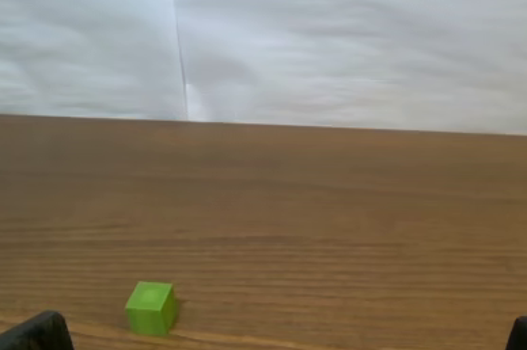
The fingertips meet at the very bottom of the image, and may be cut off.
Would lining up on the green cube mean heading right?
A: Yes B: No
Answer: B
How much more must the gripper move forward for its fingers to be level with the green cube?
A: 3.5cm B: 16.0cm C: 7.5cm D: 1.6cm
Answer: B
